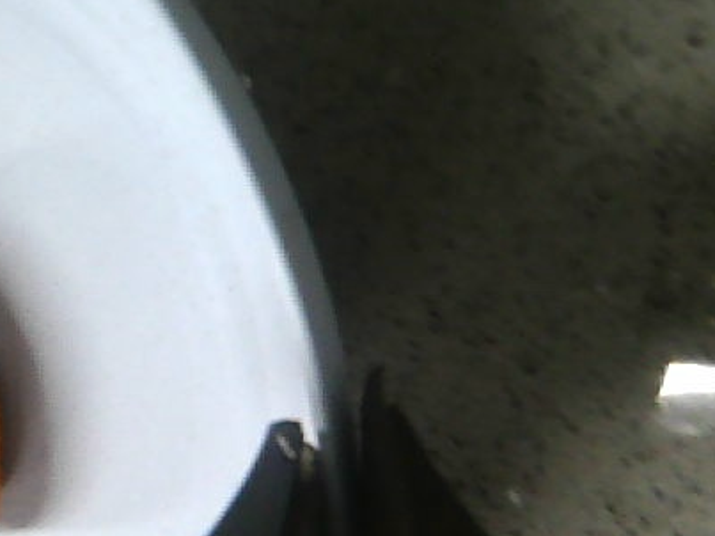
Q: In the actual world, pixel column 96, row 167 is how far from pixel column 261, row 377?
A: approx. 5 cm
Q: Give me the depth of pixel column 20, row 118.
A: approx. 15 cm
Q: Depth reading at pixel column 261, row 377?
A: approx. 14 cm
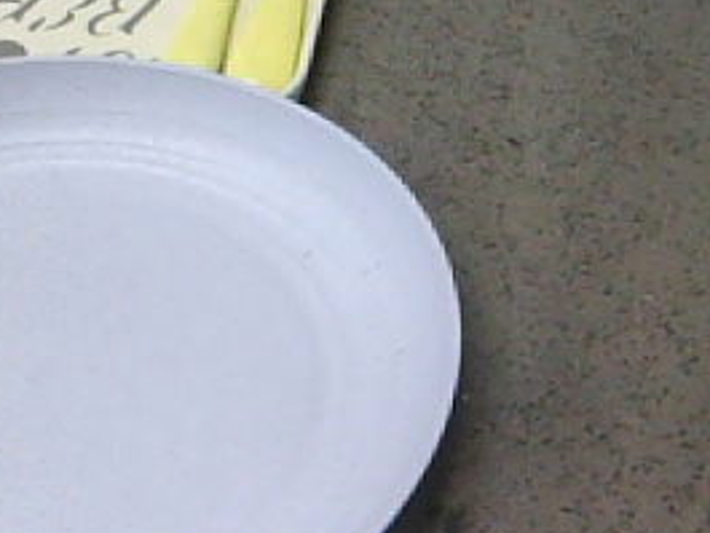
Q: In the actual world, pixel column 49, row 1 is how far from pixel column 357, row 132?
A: approx. 13 cm
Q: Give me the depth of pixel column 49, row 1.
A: approx. 49 cm
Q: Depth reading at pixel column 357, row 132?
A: approx. 45 cm
